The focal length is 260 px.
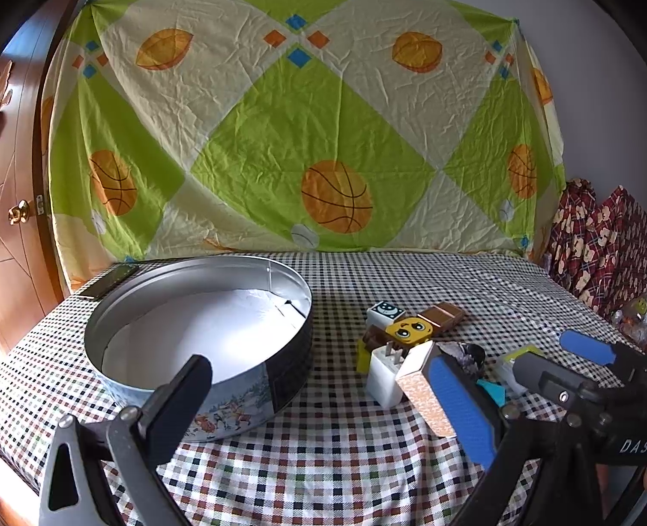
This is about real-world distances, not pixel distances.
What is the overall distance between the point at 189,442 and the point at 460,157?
27.93 inches

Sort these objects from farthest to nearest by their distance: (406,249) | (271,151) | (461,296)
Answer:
1. (406,249)
2. (271,151)
3. (461,296)

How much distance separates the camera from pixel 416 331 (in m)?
0.275

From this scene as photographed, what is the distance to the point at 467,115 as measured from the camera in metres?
0.499

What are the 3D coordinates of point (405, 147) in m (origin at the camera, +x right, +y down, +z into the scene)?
(0.178, -0.255, 0.517)

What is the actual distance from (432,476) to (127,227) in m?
0.673

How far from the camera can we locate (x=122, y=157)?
16.64 inches

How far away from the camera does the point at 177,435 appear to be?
0.217ft

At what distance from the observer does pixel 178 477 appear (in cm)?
12.4

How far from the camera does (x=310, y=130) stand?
478mm

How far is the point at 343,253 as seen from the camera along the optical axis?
0.604 m

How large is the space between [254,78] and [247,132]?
12.0cm

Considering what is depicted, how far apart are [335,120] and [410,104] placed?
177mm

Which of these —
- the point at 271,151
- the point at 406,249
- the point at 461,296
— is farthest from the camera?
the point at 406,249

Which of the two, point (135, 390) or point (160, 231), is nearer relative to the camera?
point (135, 390)

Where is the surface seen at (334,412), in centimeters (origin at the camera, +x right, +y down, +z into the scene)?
(1.0, 13.2, 20.6)

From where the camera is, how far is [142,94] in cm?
37.5

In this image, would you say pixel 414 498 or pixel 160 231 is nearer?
pixel 414 498

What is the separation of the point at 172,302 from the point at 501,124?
0.851 meters

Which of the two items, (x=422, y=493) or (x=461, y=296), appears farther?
(x=461, y=296)

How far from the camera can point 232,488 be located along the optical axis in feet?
0.416

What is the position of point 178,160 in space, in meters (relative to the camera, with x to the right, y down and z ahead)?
(-0.305, -0.223, 0.466)

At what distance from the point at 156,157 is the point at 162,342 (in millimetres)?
412
